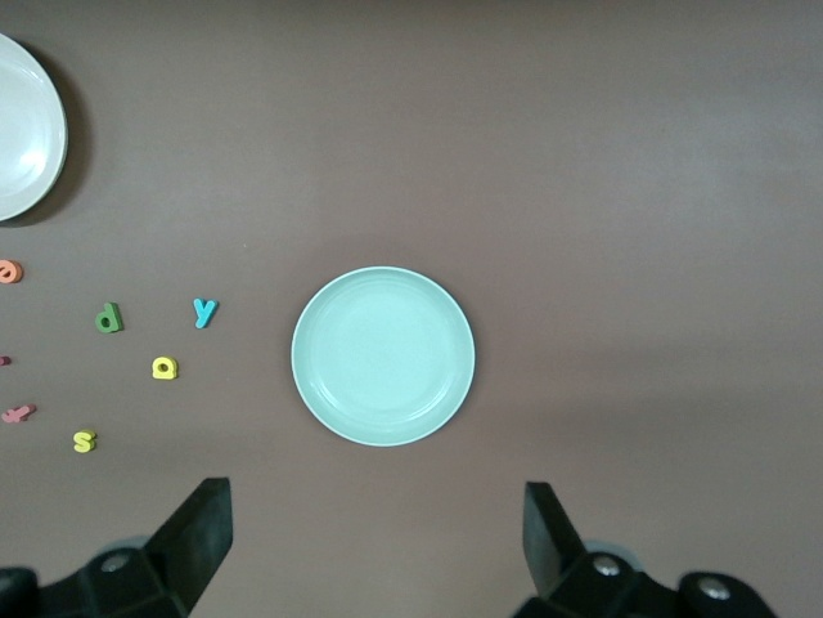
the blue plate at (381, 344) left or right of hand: Left
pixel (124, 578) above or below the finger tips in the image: Below
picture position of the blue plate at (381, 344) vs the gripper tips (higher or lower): Higher
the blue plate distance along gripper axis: 39.4 cm
